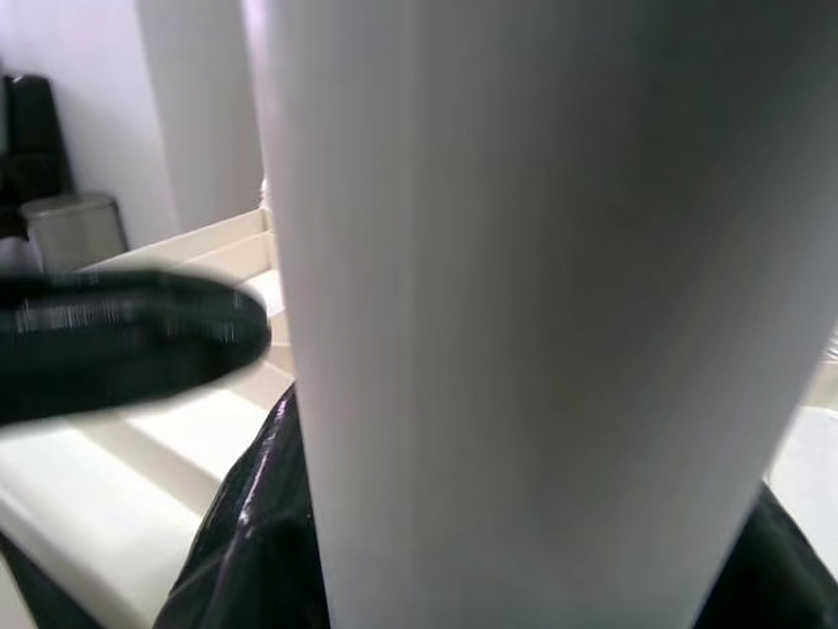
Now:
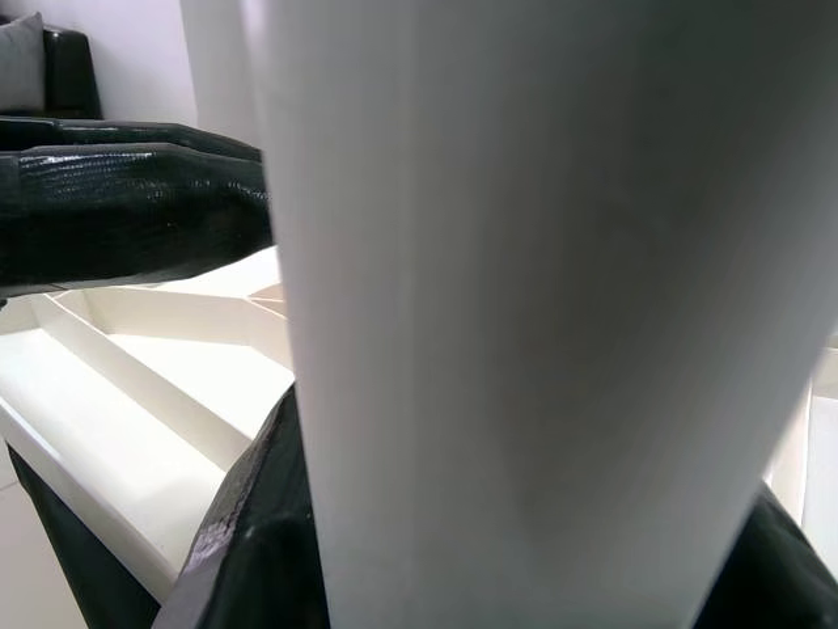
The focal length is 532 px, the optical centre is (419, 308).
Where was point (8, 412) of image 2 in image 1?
out of view
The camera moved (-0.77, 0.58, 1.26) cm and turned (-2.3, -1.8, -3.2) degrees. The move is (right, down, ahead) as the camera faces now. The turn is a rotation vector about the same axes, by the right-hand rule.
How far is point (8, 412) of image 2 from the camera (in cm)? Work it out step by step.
In image 1: out of view, so can't triangulate
Estimated depth ≈ 27.1 cm
